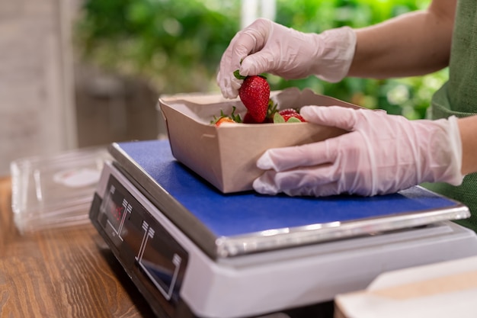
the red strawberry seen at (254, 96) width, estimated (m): 0.029
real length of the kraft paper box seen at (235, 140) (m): 0.167
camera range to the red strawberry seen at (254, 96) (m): 0.814
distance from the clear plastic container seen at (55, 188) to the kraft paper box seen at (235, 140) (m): 0.364
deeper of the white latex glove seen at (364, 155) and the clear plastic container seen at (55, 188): clear plastic container
